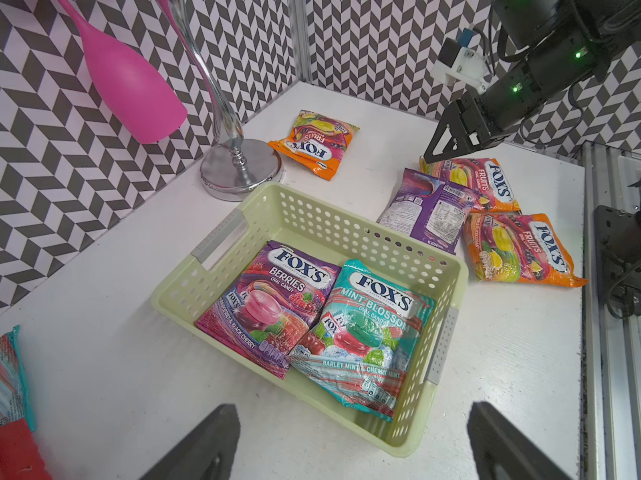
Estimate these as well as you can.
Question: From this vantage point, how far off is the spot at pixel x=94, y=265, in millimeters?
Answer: Close to 440 millimeters.

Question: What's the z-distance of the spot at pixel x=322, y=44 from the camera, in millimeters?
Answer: That's 746 millimeters.

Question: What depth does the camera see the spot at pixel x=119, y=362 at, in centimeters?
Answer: That's 34.5 centimeters.

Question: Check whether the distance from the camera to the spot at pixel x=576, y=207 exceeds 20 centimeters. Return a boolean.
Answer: true

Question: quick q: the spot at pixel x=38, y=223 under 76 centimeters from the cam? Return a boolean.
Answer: true

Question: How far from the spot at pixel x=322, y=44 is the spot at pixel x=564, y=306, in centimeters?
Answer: About 77.2 centimeters, straight-line.

